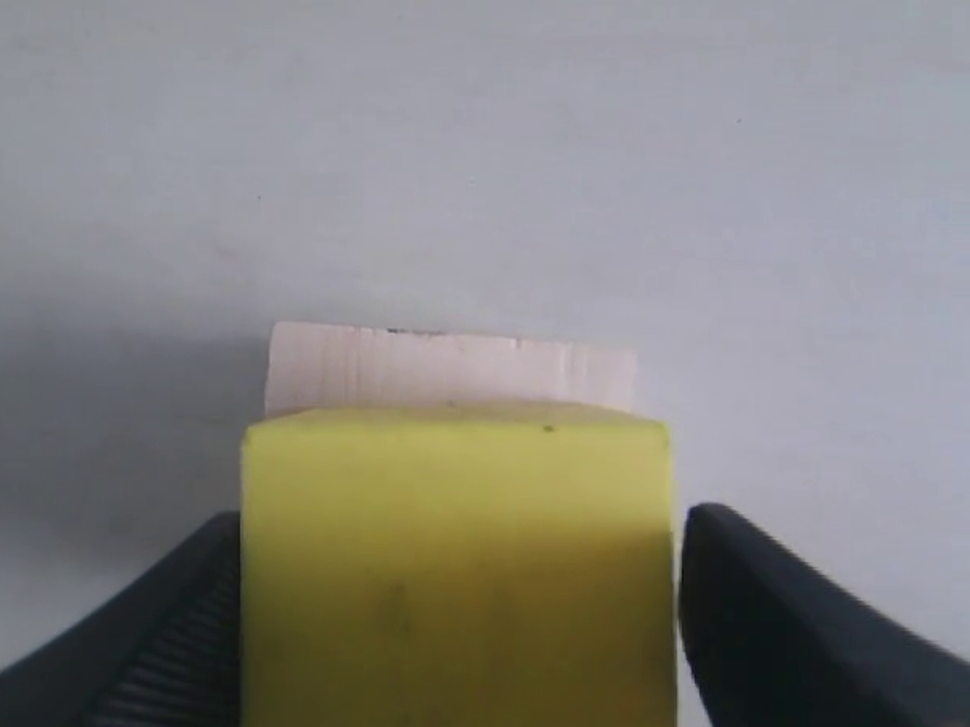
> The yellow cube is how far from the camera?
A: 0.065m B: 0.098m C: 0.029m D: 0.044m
B
